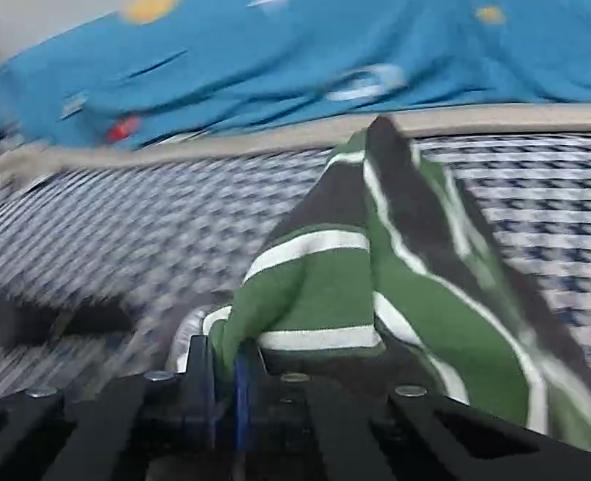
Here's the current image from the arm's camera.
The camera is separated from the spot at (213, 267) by 40.6 cm.
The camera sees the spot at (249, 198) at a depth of 46.2 cm.
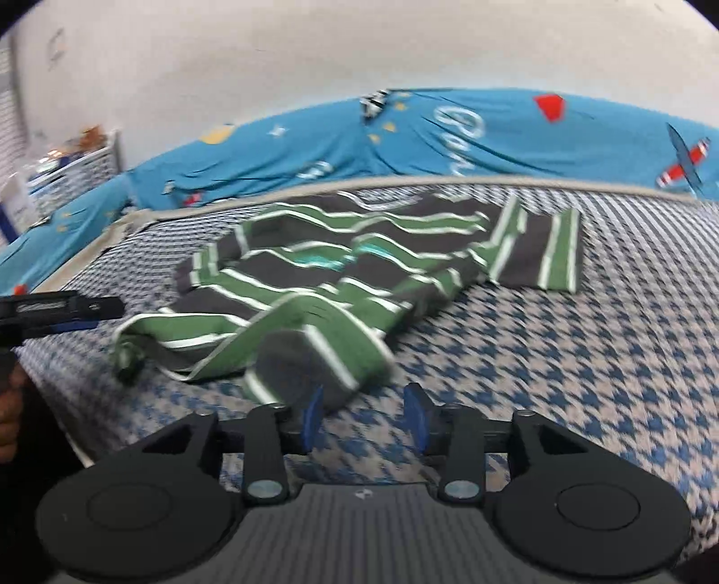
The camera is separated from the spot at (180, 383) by 25.6 cm.
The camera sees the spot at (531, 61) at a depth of 43.9 cm.
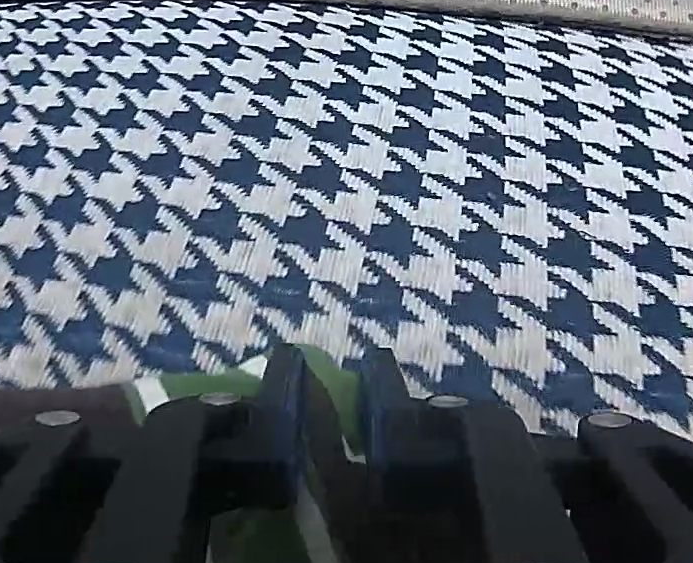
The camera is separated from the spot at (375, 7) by 29.4 cm.
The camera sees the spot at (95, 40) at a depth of 27.7 cm.
